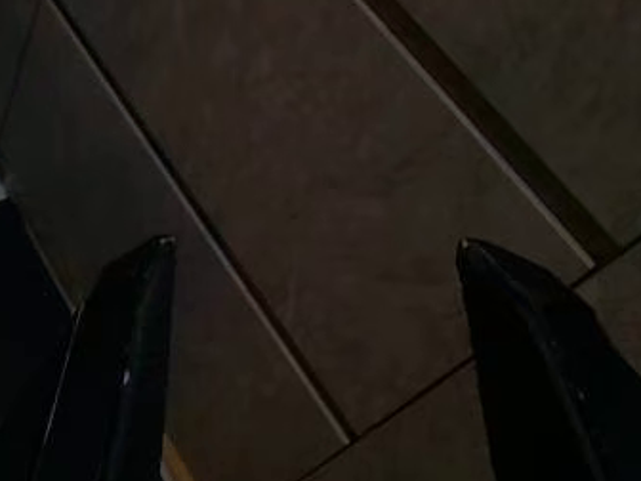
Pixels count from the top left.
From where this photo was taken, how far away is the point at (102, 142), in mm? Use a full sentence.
The z-distance from the camera to the point at (102, 142) is 669 millimetres.
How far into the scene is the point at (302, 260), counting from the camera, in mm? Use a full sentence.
In this image, the depth of the point at (302, 260) is roughly 531 millimetres.
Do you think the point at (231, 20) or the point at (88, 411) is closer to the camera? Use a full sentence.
Of the point at (231, 20) and the point at (88, 411), nearest the camera position is the point at (88, 411).
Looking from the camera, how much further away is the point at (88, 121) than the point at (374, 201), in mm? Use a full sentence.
The depth offset of the point at (88, 121) relative to the point at (374, 201) is 205 millimetres.
